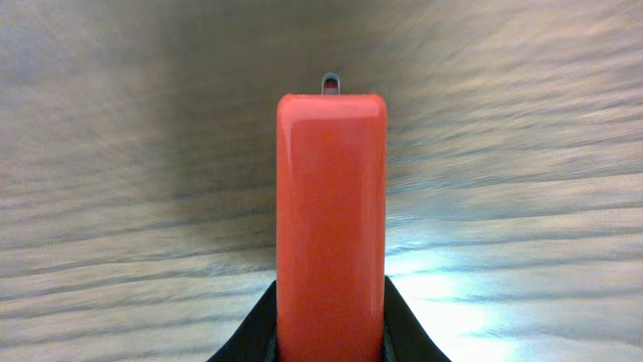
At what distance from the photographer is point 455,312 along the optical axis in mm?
125

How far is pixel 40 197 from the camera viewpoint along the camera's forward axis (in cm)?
11.9

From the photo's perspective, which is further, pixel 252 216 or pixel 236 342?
pixel 252 216

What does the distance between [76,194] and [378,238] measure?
11.4 cm

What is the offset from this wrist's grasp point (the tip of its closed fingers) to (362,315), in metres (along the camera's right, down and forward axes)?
(0.009, -0.006, -0.027)

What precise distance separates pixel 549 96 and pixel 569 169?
27mm

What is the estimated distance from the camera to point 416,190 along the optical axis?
11.7 centimetres

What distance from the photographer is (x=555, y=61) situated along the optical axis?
109mm

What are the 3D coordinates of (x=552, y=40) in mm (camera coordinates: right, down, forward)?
(76, -47, 108)

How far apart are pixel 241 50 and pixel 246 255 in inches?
2.87

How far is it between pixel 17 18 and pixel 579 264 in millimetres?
216

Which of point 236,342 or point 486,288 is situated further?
point 486,288

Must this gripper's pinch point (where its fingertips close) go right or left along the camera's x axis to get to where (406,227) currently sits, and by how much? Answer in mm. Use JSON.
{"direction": "right", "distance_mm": 31}

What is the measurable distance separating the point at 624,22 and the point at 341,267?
0.125m

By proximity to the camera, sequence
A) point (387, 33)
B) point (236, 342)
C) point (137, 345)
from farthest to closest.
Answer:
point (137, 345) > point (387, 33) > point (236, 342)

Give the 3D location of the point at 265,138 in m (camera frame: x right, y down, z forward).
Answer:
(-0.020, -0.015, 0.114)

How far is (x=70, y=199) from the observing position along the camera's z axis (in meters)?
0.119

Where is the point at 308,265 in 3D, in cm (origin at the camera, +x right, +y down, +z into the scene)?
(-0.3, 1.7, 6.7)

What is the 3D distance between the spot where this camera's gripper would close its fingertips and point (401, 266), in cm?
4.0

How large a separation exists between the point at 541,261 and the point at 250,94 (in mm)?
123

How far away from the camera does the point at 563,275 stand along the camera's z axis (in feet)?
0.400

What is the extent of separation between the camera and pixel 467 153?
115 millimetres

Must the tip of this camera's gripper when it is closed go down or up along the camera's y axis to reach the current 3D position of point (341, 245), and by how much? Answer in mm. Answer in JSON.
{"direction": "up", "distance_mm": 20}

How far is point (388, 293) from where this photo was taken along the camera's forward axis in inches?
3.17

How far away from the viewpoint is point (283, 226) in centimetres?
6.8

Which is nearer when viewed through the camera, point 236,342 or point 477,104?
point 236,342

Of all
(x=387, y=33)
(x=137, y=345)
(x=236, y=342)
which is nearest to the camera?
(x=236, y=342)
